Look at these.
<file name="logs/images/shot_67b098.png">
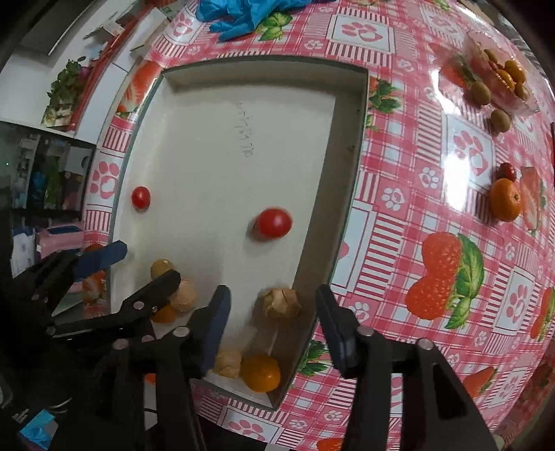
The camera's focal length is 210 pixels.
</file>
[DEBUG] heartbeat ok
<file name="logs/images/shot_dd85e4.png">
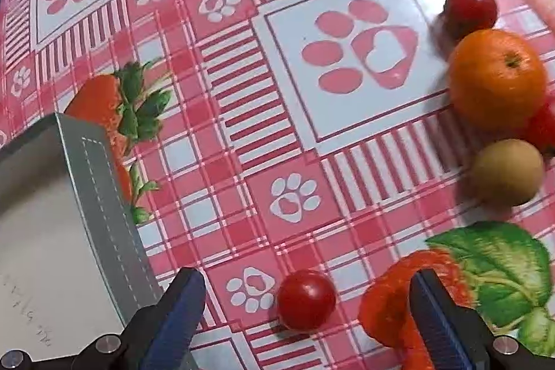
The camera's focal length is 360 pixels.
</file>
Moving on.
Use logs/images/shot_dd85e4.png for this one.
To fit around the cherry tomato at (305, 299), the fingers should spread 0.02 m.
